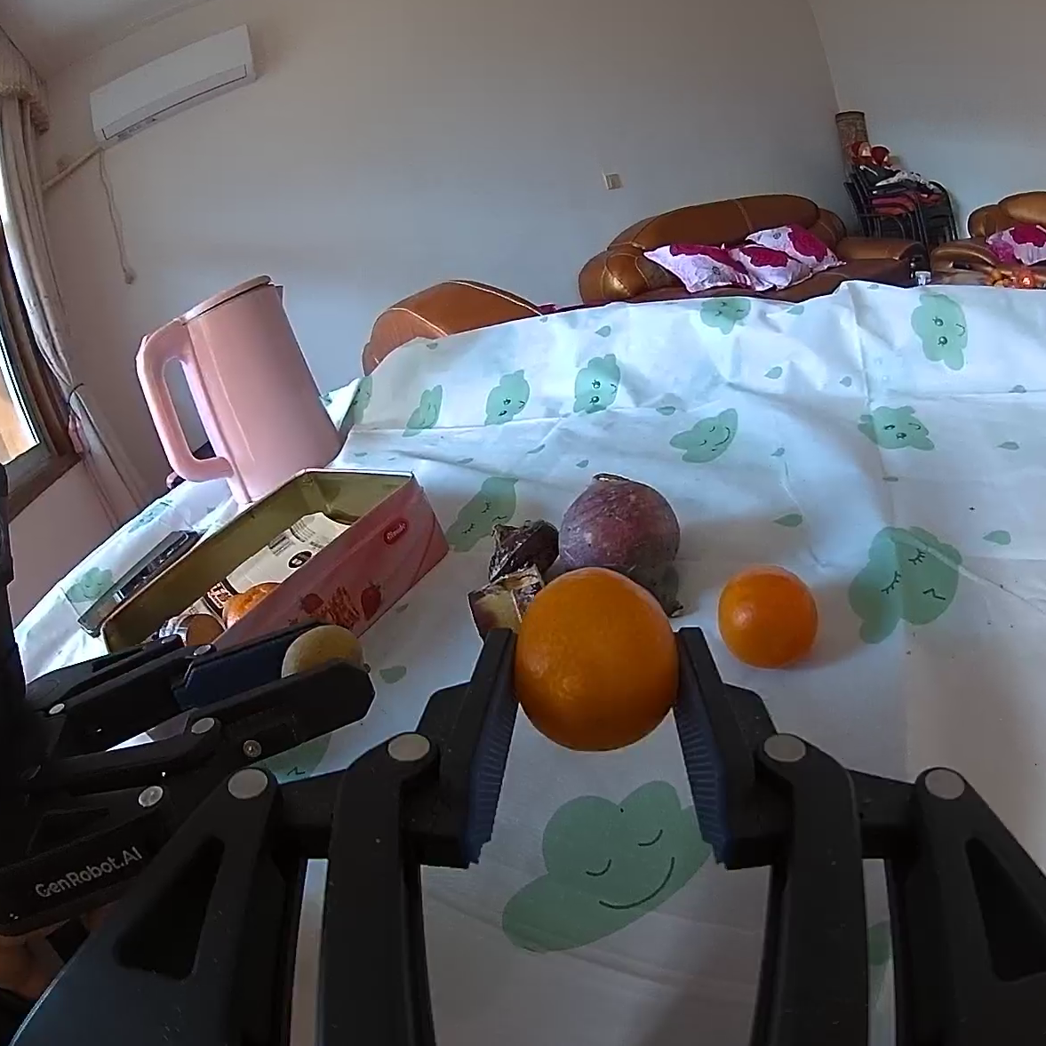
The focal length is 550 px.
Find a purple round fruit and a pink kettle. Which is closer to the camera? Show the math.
Purple round fruit: at (617, 531), depth ≈ 21.1 cm
Pink kettle: at (227, 392), depth ≈ 44.9 cm
Depths: 21.1 < 44.9
Closer: purple round fruit
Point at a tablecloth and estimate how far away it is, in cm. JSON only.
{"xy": [983, 513], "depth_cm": 20.9}
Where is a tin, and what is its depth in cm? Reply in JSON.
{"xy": [371, 554], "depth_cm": 26.3}
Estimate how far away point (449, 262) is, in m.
2.396
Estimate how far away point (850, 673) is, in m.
0.163
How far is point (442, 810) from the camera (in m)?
0.069
